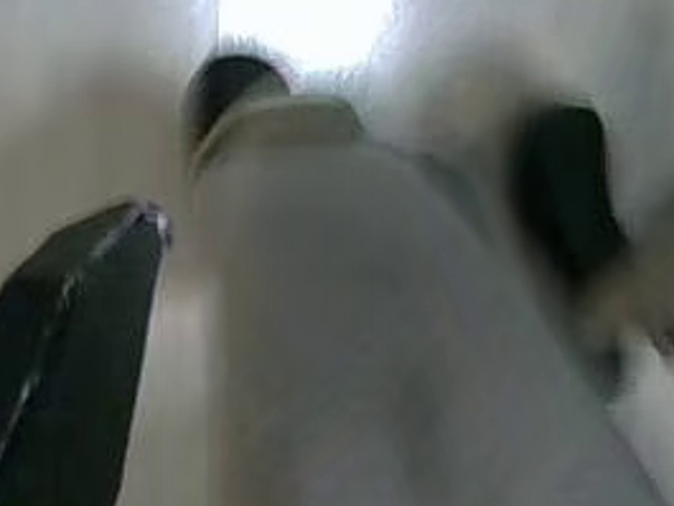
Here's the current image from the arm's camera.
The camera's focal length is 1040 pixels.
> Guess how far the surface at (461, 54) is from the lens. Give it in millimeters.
625 mm
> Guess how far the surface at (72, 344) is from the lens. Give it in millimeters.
85 mm
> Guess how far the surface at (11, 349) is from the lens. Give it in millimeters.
81 mm
